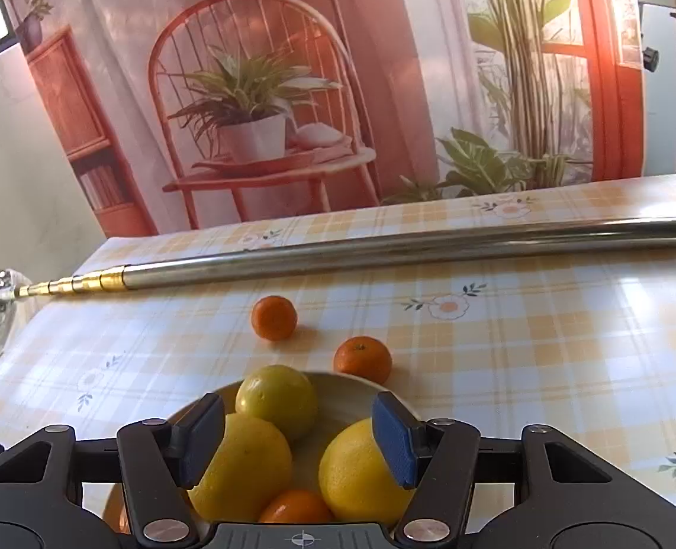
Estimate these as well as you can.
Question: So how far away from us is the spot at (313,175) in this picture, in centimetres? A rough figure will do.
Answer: 82 cm

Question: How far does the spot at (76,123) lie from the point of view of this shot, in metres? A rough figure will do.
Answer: 0.85 m

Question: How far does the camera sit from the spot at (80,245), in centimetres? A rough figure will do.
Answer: 122 cm

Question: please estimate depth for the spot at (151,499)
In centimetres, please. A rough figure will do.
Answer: 6 cm

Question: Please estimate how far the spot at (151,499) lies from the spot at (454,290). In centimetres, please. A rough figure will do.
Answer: 31 cm

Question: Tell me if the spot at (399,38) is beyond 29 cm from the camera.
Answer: yep

